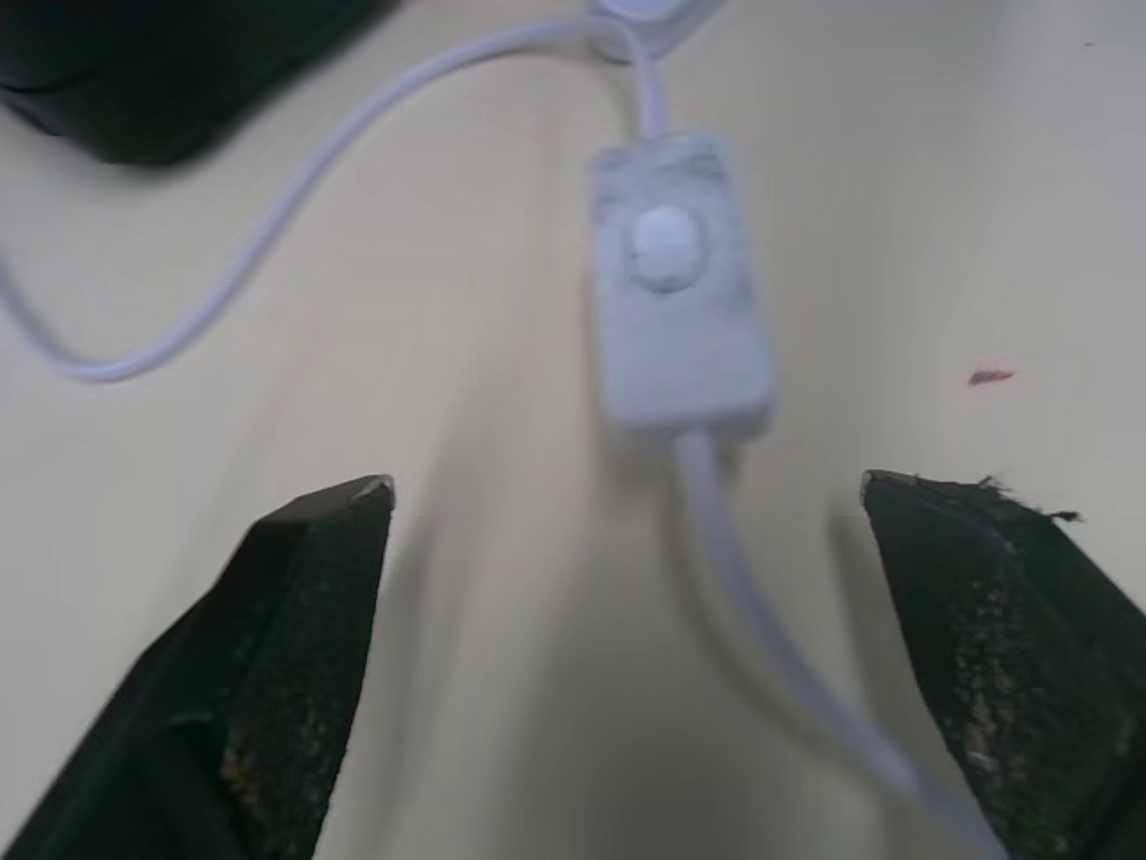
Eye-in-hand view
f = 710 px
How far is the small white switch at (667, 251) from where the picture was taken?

4.4 inches

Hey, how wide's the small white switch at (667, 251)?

0.5 inches

